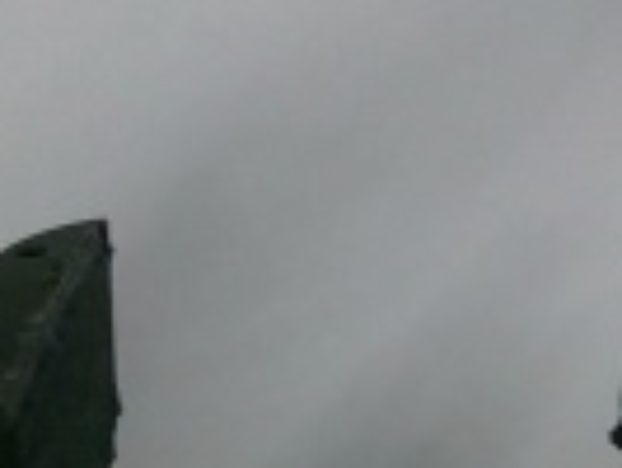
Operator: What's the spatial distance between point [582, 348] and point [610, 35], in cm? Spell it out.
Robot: Six centimetres.
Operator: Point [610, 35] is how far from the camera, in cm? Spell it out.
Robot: Eighteen centimetres.
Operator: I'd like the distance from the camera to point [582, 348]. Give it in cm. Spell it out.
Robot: Sixteen centimetres.
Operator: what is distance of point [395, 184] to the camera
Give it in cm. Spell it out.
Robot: Seventeen centimetres.
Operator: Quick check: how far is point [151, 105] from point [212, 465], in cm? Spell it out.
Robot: Six centimetres.
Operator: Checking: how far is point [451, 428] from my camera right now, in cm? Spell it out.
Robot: Sixteen centimetres.
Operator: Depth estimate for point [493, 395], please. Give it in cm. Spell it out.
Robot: Sixteen centimetres.
